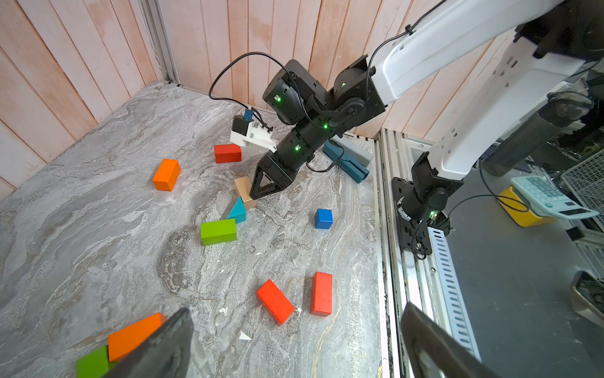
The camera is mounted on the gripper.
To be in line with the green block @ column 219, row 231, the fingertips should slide 5.4 inches left.
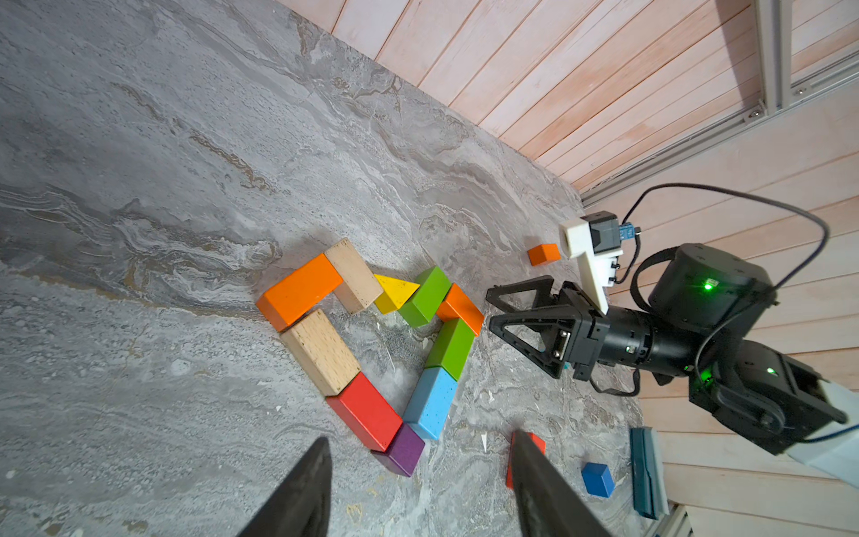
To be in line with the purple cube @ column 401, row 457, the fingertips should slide 0.7 inches left.
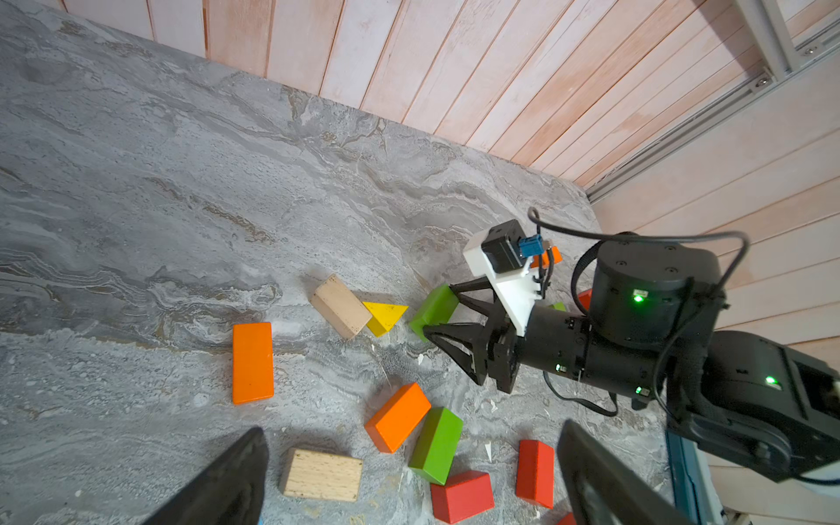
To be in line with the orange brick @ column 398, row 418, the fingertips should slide 0.5 inches left.
